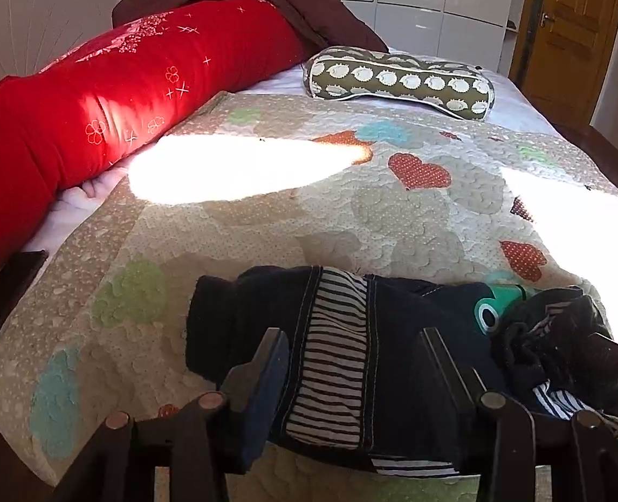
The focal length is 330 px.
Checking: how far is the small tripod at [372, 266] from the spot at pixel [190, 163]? not in view
For this image, determine the depth of the spot at pixel [400, 177]. about 40.8 centimetres
Point to the heart-patterned quilt. [301, 221]
Is the green patterned pillow less than 40 centimetres out from the lens? nope
At which pixel can you see a long red bolster, and how far away, in centimeters? [86, 130], 36.9 centimetres
